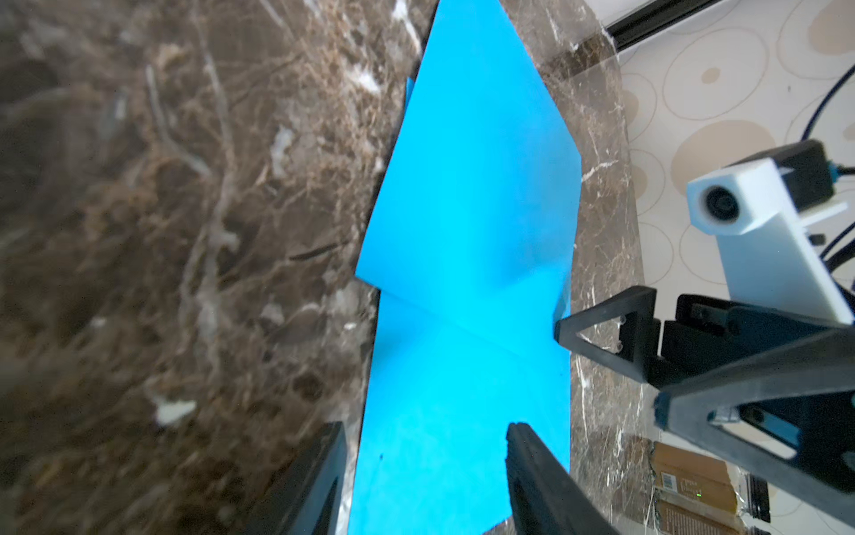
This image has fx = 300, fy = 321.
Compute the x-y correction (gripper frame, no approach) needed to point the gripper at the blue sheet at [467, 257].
right: 0.9in, up: 0.9in
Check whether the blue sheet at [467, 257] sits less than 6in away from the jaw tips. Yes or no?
yes
